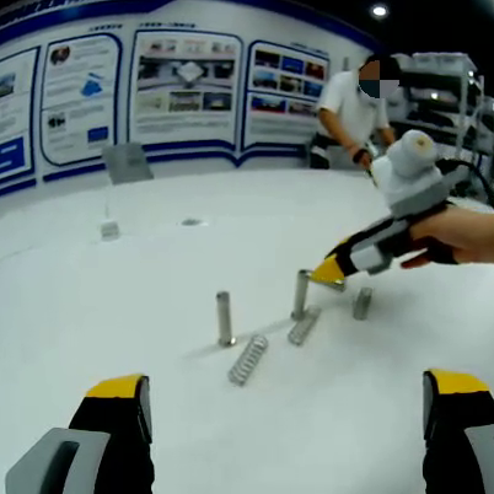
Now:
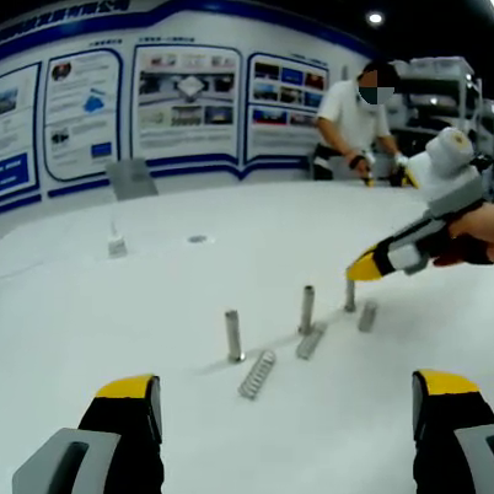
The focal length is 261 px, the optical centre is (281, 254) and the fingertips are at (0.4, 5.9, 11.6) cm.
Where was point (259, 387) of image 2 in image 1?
[249, 373]
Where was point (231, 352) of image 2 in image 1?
[222, 335]
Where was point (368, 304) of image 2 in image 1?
[363, 290]
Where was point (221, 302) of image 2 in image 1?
[212, 284]
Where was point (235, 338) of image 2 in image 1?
[226, 321]
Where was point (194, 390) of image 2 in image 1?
[184, 375]
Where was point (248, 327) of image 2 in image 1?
[240, 310]
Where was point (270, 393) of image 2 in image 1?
[262, 380]
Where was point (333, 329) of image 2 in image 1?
[327, 315]
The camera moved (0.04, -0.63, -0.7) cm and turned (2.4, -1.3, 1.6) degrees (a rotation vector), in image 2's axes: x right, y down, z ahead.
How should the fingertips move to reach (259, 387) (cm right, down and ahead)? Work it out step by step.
Same point in image 1: (249, 373)
Lens distortion: too large to triangulate
Depth by eye ~ 21.2 cm
Right of the camera ~ -2.0 cm
Down from the camera ~ 12.0 cm
From the fingertips = (right, down, depth) - fingertips = (-2.0, 12.0, 21.2) - (0.4, 5.9, 11.6) = (-2.4, 6.1, 9.6) cm
Between the fingers? no
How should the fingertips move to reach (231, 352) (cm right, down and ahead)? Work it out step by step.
Same point in image 1: (222, 335)
Lens distortion: small
Without the rotation = (222, 335) rotated by (-2.4, 1.3, -1.6) degrees = (230, 348)
Shift in y = 348 - 352 = -4 px, too small to triangulate
Depth by eye ~ 23.5 cm
Right of the camera ~ -4.8 cm
Down from the camera ~ 9.4 cm
From the fingertips = (right, down, depth) - fingertips = (-4.8, 9.4, 23.5) - (0.4, 5.9, 11.6) = (-5.2, 3.5, 11.9) cm
Between the fingers? no
